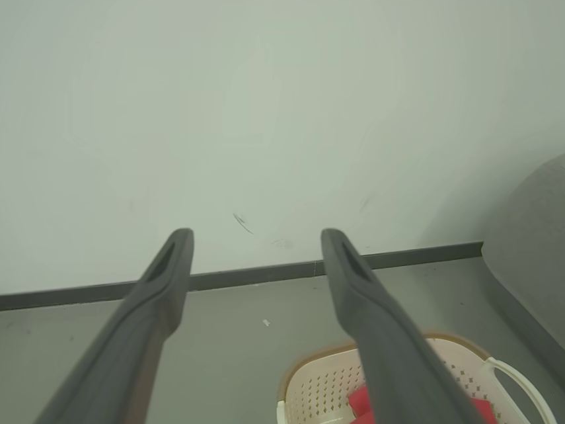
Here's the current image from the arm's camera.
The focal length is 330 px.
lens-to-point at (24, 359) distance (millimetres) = 546
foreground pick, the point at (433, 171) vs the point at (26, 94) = point at (26, 94)
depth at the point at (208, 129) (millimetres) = 509
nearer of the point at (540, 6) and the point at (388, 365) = point at (388, 365)
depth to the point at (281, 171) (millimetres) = 574
